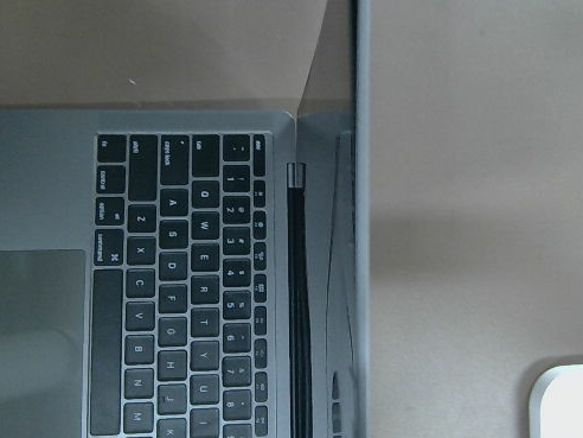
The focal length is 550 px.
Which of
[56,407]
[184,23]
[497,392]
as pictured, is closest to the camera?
[56,407]

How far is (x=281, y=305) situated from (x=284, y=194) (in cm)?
6.9

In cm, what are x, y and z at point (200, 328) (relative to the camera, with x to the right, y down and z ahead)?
(-5.3, 6.4, 33.1)

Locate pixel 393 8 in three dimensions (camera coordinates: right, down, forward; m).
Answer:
(0.073, -0.150, 0.387)

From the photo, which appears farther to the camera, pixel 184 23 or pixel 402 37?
pixel 402 37

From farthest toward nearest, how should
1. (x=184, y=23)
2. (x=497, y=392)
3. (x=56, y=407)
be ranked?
(x=497, y=392) > (x=184, y=23) > (x=56, y=407)

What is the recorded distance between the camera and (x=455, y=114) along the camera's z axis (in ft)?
1.283

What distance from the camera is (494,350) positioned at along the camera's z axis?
38.5cm

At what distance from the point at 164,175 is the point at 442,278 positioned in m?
0.200

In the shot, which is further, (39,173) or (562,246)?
(562,246)

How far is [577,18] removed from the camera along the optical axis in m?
0.413

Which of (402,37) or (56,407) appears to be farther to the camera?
(402,37)

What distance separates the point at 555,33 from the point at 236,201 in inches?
10.92

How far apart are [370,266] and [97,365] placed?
0.585ft

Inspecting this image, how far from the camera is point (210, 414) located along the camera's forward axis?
1.076 ft

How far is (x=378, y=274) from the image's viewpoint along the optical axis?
37.2 centimetres

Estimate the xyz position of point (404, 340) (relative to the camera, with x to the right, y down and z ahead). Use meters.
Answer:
(0.077, 0.082, 0.373)

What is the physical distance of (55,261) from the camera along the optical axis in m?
0.326

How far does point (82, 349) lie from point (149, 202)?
92mm

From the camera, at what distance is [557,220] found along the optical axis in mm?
401

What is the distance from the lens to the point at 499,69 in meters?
0.399

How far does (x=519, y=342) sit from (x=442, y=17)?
241 mm

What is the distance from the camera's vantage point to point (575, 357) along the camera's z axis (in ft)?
1.301
